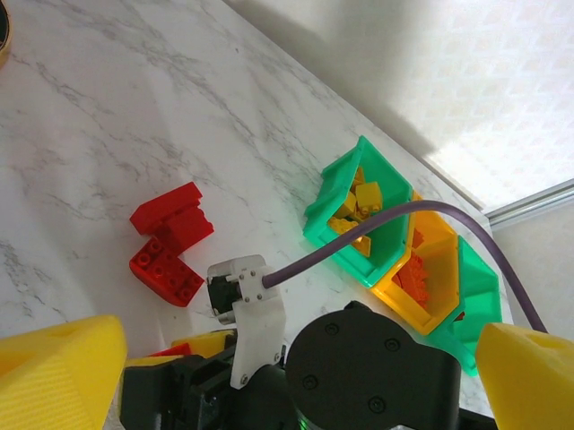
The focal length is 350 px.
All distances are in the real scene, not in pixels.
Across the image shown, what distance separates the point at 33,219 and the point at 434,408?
310mm

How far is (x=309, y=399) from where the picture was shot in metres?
0.138

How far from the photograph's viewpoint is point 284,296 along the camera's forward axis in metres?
0.409

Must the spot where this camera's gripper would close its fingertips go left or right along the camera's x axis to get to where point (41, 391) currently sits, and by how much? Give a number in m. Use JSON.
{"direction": "left", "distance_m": 0.048}

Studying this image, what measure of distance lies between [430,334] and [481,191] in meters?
0.562

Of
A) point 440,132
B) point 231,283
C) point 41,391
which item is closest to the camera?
point 41,391

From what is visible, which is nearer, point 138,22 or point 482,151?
point 138,22

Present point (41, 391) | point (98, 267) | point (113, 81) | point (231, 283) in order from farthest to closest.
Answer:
point (113, 81), point (98, 267), point (231, 283), point (41, 391)

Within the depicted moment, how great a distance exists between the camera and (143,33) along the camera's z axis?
0.434m

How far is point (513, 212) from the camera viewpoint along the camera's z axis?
91.7 centimetres

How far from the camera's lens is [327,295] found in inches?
17.87

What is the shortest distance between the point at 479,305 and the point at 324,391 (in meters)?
0.552

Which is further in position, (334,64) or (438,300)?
(334,64)

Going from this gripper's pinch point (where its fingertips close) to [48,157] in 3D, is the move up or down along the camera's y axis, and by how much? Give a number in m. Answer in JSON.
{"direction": "up", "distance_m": 0.080}

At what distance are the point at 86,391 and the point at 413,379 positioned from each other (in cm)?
11.4

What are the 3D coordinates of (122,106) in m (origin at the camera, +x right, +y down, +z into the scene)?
(-0.176, -0.116, 0.375)

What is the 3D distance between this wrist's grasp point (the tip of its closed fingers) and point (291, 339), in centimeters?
32.1

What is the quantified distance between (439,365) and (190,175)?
324 millimetres

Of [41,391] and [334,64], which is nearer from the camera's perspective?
[41,391]

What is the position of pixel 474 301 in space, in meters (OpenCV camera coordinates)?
(0.325, 0.151, 0.599)

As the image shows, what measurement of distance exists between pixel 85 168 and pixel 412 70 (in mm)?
585

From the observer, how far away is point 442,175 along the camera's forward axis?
0.871m

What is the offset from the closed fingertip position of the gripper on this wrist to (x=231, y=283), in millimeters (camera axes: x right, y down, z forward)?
(-35, 14, 126)

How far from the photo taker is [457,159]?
83.0cm

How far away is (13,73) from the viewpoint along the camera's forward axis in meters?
0.319

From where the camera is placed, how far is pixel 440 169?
33.90 inches

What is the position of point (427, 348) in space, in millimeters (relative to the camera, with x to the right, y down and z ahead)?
(59, 56, 145)
